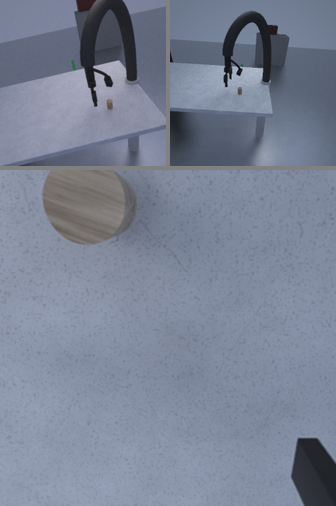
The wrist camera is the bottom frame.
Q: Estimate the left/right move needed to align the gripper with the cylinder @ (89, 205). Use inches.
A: That's 0.7 inches to the left.
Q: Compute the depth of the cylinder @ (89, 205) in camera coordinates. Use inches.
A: It's about 4.8 inches away.
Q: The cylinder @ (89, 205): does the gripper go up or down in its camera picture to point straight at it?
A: Move up in the image.
